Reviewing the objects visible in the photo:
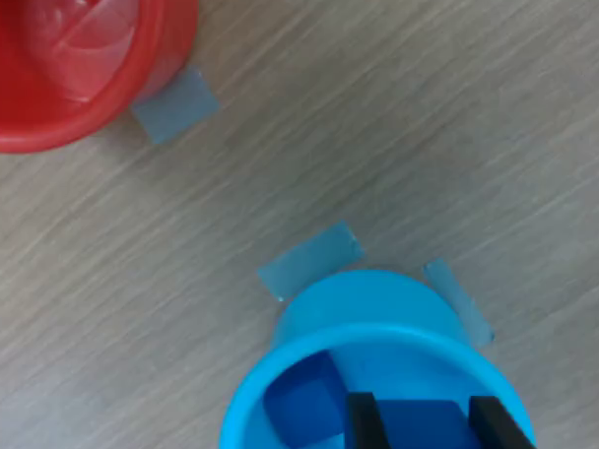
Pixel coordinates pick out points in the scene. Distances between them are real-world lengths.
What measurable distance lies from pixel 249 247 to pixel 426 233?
0.073 meters

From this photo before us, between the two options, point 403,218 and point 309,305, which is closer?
point 309,305

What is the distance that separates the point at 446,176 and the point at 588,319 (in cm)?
8.5

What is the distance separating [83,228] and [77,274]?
21mm

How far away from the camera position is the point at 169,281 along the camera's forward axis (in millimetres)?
260

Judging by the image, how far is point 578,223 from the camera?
23.9 cm

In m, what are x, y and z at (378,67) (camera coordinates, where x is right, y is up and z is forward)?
(0.030, 0.059, 0.228)

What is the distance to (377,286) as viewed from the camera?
225 mm

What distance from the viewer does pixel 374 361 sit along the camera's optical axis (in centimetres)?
25.7

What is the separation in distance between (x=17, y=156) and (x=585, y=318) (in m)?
0.243

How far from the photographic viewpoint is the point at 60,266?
26.2 cm

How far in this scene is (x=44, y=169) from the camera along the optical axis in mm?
251

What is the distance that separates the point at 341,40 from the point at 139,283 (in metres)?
0.132

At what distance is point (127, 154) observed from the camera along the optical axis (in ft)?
0.807

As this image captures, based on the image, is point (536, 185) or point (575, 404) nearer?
point (536, 185)

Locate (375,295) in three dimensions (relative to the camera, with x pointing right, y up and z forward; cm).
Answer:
(2.7, -2.5, 21.2)

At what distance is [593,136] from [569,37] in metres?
0.038

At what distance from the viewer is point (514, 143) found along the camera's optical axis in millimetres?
232

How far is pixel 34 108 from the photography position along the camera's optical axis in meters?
0.204

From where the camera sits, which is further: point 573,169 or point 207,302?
point 207,302

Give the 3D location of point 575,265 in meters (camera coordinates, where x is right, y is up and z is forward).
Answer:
(0.111, -0.016, 0.244)
